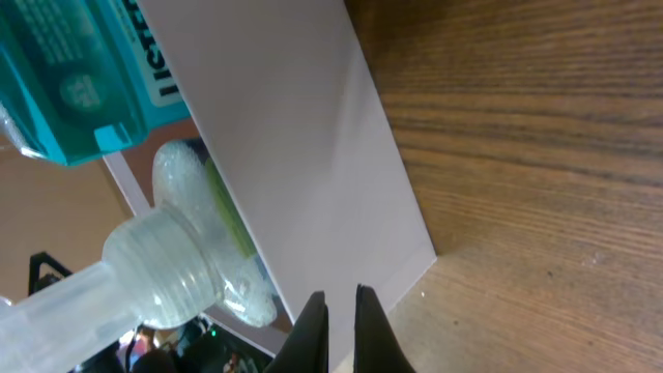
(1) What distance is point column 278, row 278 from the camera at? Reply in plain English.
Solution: Seen from the camera, point column 278, row 278 lies at a depth of 12.2 cm.
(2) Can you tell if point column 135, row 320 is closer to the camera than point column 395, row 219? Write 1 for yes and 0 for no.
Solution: 1
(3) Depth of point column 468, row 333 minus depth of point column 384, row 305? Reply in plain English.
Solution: Compared with point column 384, row 305, point column 468, row 333 is farther from the lens by 3.8 cm.
